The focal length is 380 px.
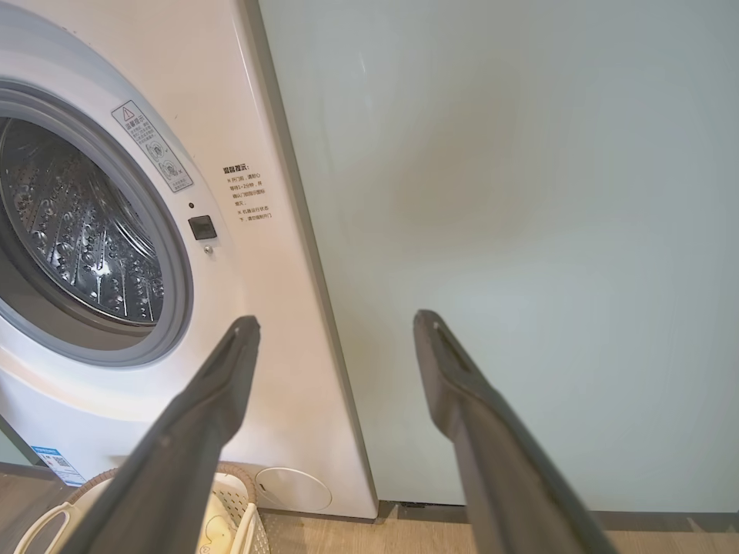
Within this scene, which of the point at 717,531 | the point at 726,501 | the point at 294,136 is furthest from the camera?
the point at 717,531

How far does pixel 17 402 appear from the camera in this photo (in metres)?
0.528

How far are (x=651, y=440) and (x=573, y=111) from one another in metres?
0.341

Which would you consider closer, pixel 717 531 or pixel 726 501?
pixel 726 501

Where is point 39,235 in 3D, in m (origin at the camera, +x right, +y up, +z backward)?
(-0.462, 0.061, -0.486)

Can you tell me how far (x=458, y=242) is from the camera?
12.29 inches

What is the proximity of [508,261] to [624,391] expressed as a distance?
182mm

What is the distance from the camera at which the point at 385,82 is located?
26.4cm

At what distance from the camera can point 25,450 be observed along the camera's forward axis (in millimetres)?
623

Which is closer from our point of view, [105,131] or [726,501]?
[105,131]

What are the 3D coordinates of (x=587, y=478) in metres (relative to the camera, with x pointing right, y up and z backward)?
(0.249, -0.231, -0.431)

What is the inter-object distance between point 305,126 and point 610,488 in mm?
506

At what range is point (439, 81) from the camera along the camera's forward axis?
260mm

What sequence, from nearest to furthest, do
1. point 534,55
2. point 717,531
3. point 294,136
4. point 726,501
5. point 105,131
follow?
point 534,55 < point 294,136 < point 105,131 < point 726,501 < point 717,531

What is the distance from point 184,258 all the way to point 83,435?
41.6 cm

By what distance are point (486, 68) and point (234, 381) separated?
25.4 centimetres

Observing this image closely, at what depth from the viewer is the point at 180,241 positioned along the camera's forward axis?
0.372m

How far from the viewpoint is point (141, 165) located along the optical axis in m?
0.334

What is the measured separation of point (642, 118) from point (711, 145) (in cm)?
5.1

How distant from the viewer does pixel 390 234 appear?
316 mm

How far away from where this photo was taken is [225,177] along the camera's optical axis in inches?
12.14

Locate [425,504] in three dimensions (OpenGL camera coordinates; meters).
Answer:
(0.085, -0.353, -0.570)
